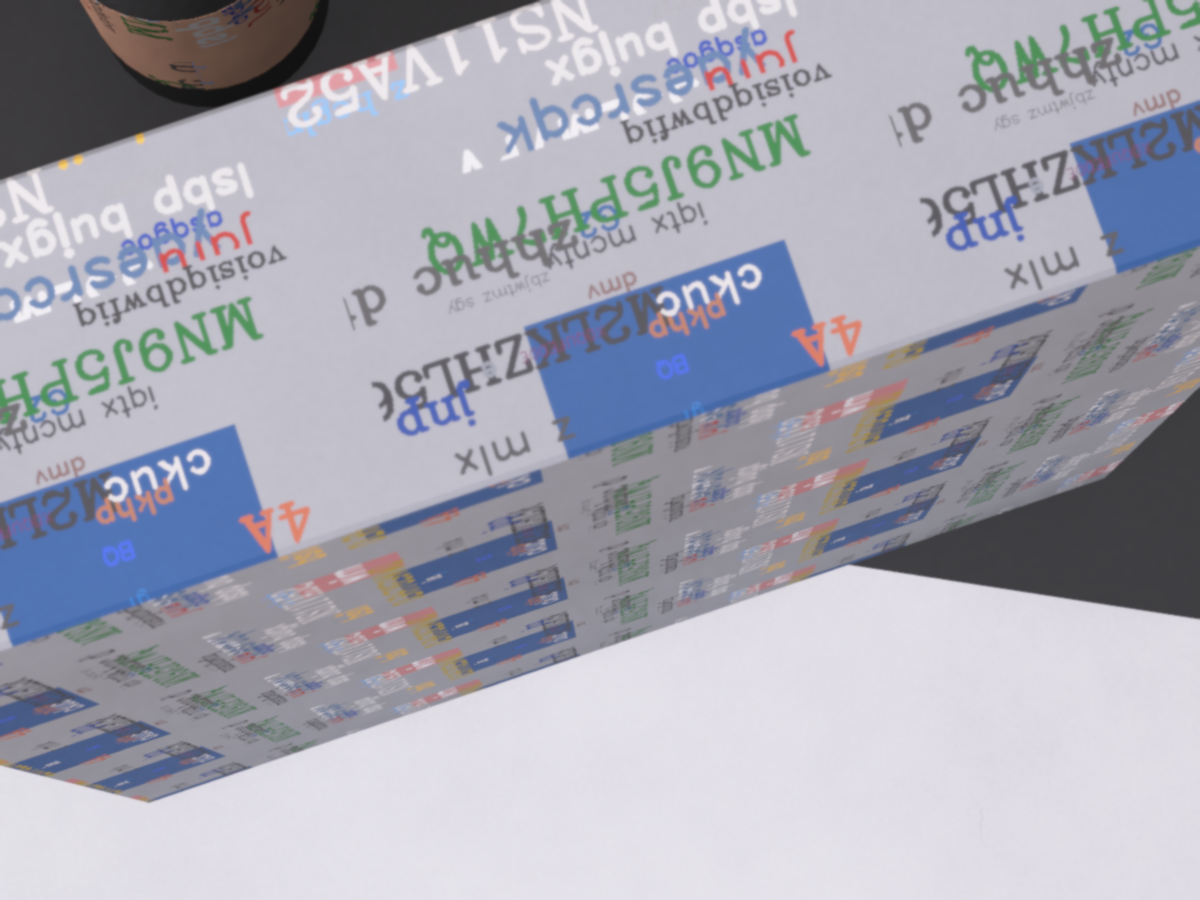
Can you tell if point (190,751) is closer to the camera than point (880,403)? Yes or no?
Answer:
no
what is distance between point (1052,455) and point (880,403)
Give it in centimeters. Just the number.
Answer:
15.2
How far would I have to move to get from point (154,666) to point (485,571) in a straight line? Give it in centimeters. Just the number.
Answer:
5.2
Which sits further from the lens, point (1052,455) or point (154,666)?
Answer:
point (1052,455)
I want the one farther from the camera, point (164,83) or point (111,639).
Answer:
point (164,83)
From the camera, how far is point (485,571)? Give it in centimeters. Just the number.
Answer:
46.0
